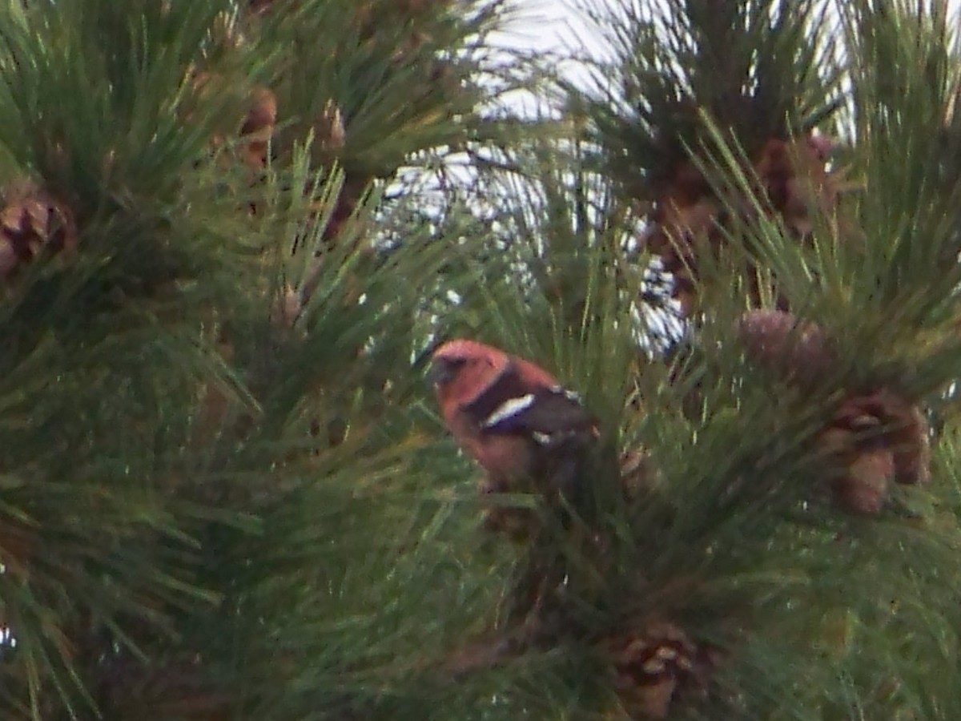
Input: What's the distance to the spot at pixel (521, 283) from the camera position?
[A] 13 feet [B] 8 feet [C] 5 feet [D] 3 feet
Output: [C]
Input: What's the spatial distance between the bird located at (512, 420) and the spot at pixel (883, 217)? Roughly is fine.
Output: 1 foot
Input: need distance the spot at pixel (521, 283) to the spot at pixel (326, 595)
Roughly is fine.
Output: 1 foot
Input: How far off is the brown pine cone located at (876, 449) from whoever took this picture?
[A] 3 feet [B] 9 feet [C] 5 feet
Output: [C]
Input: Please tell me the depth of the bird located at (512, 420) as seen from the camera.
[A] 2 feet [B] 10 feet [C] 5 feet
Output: [C]
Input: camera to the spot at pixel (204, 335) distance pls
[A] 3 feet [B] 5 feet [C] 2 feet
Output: [B]
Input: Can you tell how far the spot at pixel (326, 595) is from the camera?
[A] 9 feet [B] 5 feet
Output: [B]
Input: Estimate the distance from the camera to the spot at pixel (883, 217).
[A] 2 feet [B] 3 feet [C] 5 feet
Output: [C]
